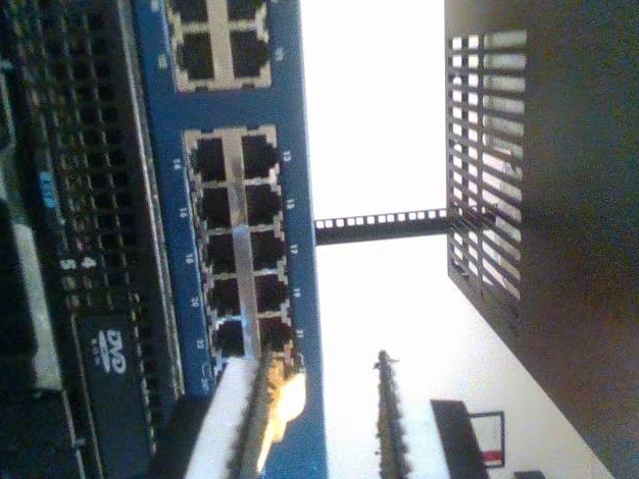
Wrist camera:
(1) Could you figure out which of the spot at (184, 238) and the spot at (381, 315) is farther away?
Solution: the spot at (381, 315)
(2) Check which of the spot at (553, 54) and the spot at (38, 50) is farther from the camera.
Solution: the spot at (553, 54)
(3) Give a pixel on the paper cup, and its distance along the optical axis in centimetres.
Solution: paper cup not visible
